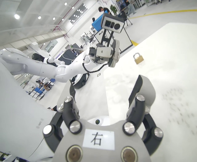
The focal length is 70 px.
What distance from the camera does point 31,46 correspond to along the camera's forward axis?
3.65m

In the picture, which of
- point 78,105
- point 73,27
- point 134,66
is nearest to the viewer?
point 134,66

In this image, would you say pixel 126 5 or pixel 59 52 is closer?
pixel 126 5

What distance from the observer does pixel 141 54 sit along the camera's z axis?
453mm

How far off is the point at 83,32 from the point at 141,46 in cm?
627.0

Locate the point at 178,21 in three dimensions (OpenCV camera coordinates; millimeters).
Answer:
(1747, -1279, 1469)

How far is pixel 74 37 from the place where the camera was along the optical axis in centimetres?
571.8

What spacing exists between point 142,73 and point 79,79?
2.09m

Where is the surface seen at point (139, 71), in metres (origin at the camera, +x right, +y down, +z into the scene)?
(0.203, -0.036, 0.383)

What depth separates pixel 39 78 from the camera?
4350mm

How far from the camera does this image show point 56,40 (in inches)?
216.19

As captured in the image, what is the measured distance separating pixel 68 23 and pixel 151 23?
18.576ft

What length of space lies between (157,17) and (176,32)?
2.95 metres

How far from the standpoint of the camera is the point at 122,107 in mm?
321

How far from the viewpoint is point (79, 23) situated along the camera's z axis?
5312 mm

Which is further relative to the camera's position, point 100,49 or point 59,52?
point 59,52

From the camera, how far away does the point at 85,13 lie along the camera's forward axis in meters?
5.03

